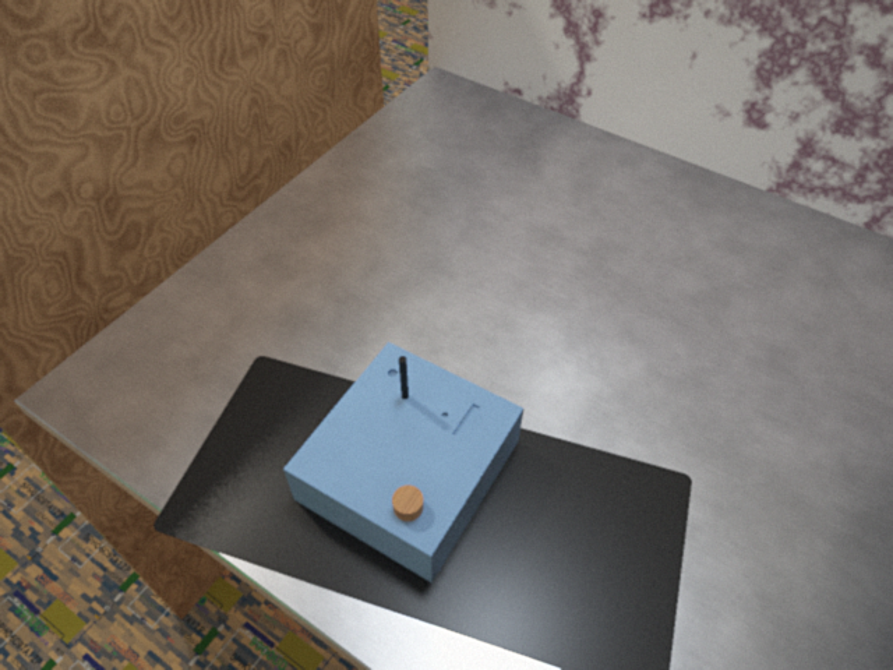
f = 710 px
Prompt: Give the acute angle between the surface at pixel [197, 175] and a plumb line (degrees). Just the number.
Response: 0

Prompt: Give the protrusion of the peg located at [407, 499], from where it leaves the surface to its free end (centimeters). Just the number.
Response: 1.5

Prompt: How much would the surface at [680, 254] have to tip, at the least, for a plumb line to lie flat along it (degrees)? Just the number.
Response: 90

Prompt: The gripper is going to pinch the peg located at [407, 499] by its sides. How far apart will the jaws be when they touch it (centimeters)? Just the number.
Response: 2.6

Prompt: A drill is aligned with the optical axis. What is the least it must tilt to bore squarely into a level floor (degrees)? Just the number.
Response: 39

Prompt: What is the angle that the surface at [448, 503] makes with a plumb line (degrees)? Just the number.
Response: 90

